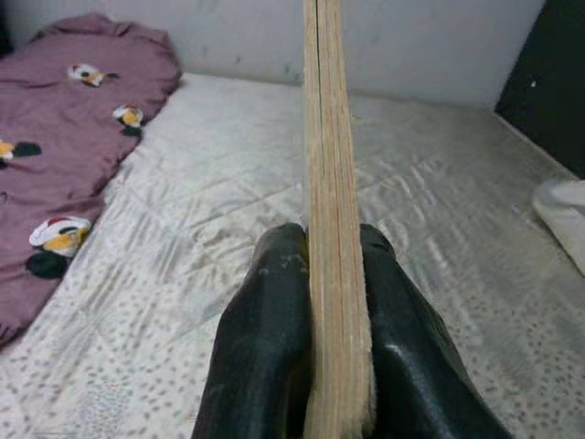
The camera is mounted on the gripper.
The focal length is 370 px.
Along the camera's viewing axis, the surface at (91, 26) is 122 cm out.
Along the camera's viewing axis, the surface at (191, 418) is 42 cm out.
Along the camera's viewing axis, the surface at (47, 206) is 64 cm out.
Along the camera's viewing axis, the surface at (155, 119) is 101 cm out.
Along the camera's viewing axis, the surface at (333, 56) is 9 cm out.
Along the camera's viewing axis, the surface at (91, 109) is 93 cm out.
